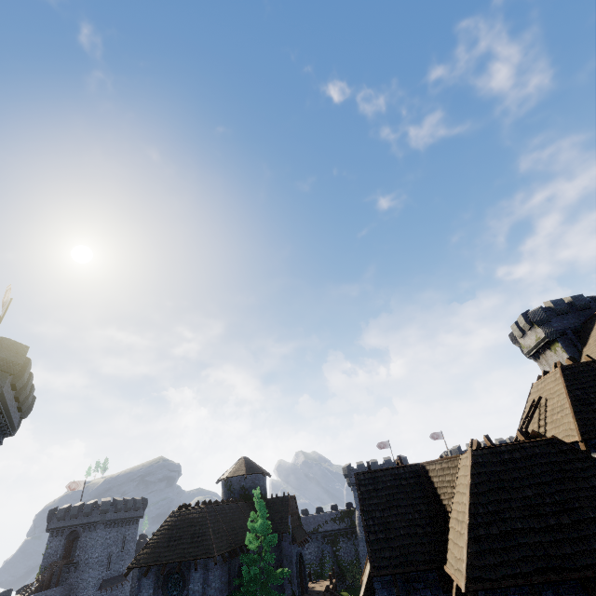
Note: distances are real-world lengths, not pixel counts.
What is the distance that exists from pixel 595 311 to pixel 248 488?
44373 millimetres

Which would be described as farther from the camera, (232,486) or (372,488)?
(232,486)

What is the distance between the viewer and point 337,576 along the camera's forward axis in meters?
49.8

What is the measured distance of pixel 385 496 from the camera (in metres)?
12.7

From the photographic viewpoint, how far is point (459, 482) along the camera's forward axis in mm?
11305

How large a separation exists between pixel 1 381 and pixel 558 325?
49.0m

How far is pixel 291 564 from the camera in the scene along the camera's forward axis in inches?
1180

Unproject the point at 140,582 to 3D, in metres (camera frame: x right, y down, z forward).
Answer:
(-11.72, 21.12, 22.12)

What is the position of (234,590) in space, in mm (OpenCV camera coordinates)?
(-4970, 22820, 23219)

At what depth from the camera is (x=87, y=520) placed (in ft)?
163

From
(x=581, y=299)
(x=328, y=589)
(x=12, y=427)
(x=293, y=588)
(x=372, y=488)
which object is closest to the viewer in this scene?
(x=372, y=488)

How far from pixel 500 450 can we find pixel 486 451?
1.53 feet

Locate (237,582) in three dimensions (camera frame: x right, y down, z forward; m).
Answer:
(-4.68, 21.82, 22.86)

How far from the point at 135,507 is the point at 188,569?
147 ft

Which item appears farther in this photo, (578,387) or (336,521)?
(336,521)

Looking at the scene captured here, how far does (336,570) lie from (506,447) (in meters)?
56.8

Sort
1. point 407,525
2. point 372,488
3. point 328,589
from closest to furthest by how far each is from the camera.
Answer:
1. point 407,525
2. point 372,488
3. point 328,589

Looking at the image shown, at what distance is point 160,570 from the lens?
22.3m

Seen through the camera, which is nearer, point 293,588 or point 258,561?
point 258,561

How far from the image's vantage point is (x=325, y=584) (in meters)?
35.3

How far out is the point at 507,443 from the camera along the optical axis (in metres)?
11.1

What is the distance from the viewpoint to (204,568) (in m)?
21.8

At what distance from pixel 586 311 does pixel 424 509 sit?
1400 inches
